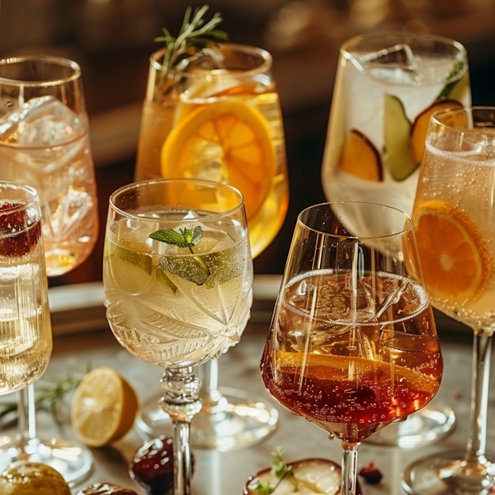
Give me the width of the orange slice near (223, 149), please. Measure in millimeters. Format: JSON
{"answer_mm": 54}
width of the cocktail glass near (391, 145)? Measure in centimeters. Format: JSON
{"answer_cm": 7.8}
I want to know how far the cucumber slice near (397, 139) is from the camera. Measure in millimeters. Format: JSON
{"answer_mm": 721}
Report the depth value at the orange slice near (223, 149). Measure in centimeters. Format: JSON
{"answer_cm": 71.5}
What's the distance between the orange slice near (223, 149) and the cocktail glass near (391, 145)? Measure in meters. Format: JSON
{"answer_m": 0.084}
